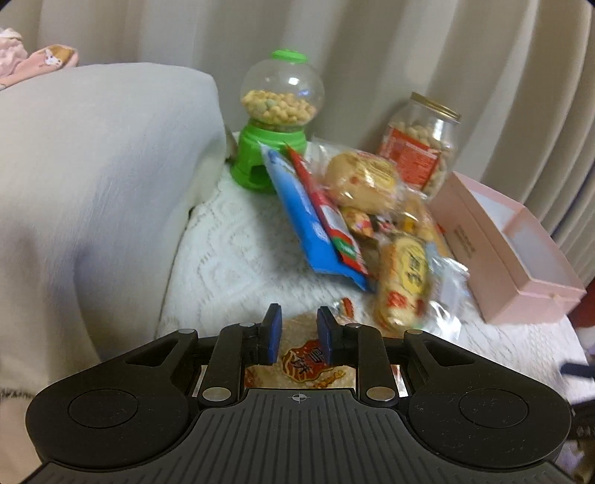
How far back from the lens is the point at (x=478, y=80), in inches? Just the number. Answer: 13.7
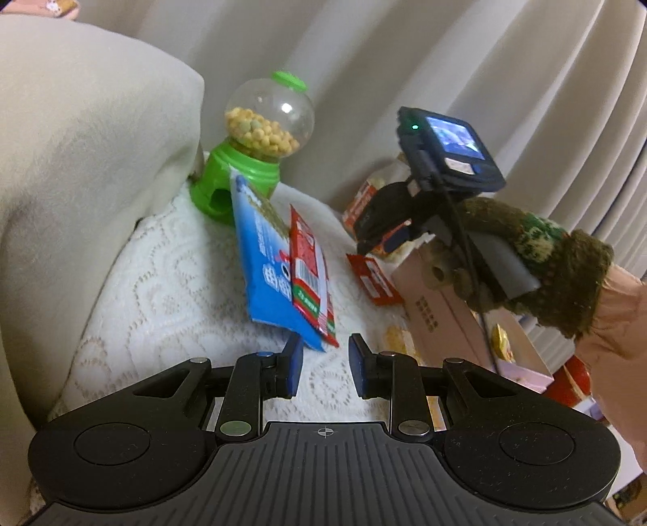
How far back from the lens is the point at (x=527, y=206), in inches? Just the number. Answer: 19.6
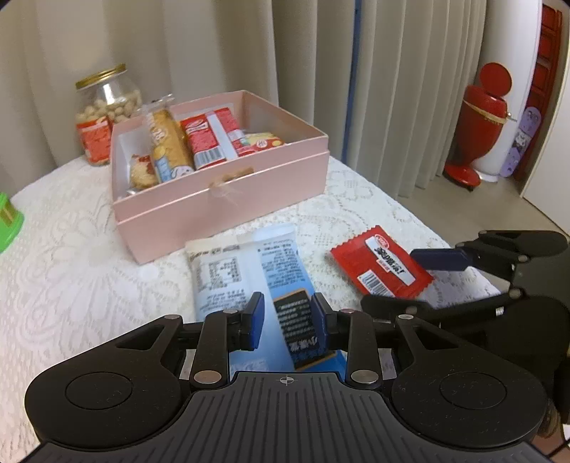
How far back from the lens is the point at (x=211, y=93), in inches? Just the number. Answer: 18.2
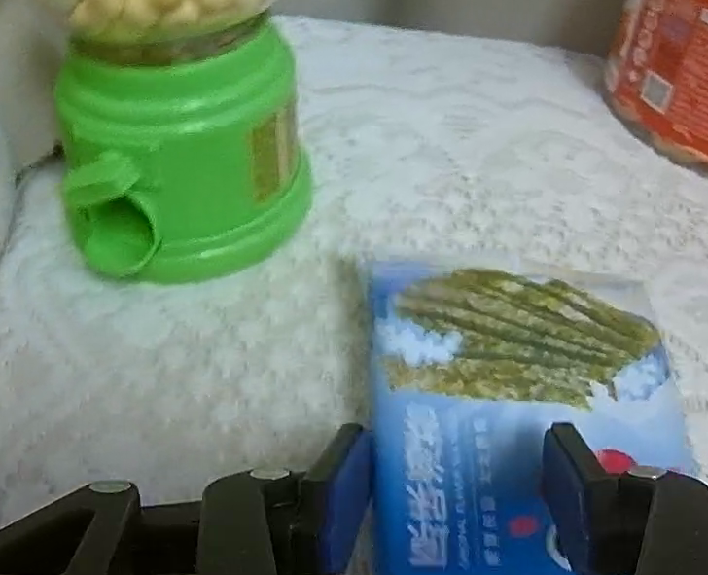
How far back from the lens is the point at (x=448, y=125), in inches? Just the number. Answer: 11.0
